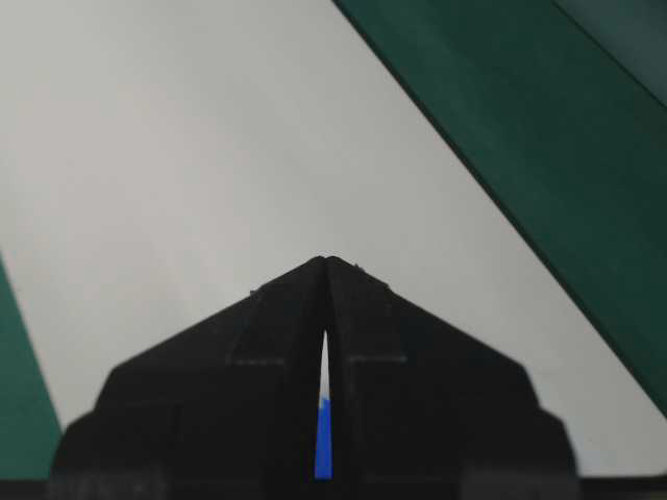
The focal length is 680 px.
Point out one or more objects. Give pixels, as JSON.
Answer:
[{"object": "small gear", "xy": [323, 442]}]

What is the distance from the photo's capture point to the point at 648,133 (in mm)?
342

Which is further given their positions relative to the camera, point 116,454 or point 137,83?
point 137,83

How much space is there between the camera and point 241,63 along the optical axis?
0.383 m

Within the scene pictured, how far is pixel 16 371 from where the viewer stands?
1.015 ft

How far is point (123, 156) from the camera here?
1.182 feet

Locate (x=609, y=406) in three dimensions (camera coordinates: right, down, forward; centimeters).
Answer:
(11.4, 6.0, 27.6)

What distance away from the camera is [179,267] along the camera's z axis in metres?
0.327

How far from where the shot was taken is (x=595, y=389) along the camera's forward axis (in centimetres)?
28.0

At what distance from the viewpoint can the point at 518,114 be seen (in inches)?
13.93

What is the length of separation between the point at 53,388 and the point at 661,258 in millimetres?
282

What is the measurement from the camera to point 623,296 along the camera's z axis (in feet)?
0.995

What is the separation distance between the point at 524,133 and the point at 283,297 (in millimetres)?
268

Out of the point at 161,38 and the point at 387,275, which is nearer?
the point at 387,275

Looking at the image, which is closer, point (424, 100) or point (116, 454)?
point (116, 454)

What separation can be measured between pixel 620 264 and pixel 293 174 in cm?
16.2

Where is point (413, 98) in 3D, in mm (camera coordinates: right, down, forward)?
(45, -87, 364)

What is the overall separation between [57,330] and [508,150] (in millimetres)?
237
